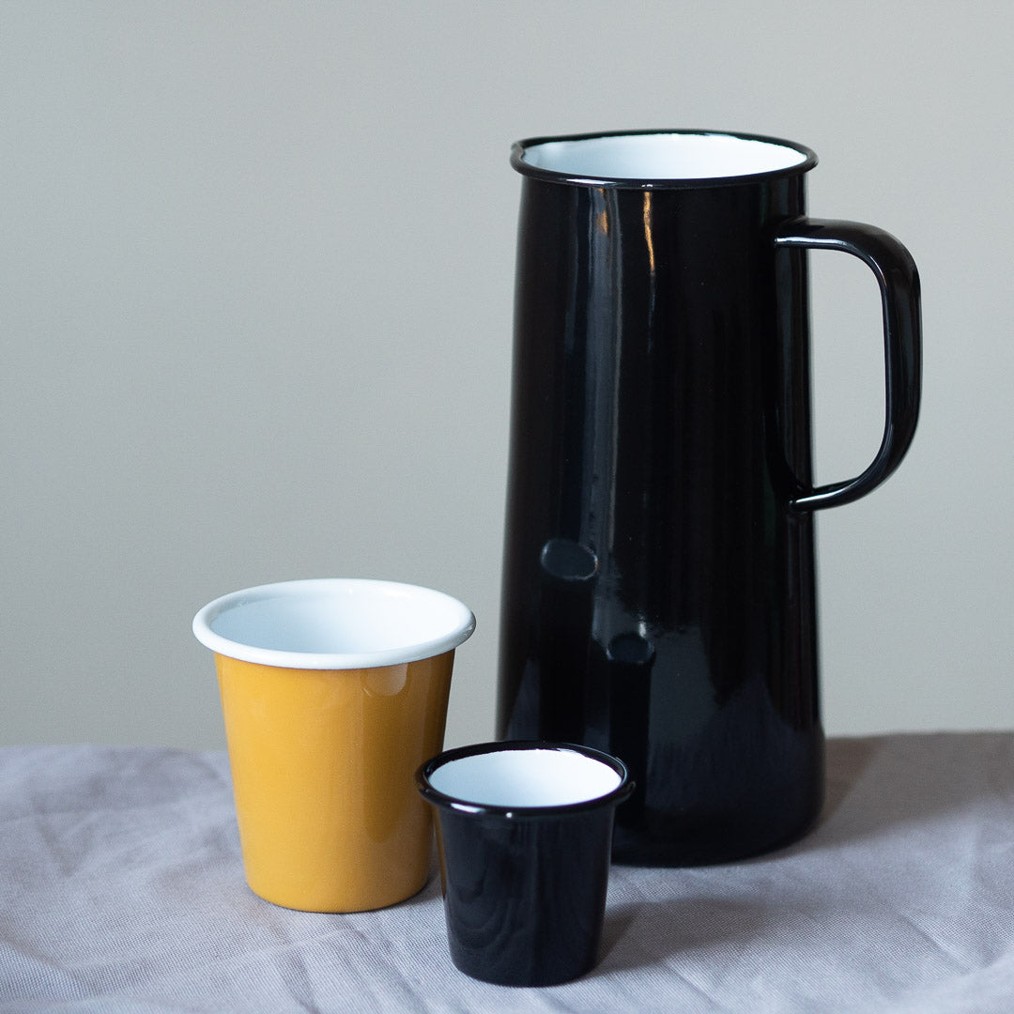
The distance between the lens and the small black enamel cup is 25 in.
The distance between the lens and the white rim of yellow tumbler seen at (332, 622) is 29 in.
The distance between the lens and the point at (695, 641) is 28 in.
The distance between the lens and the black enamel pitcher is 28 in.
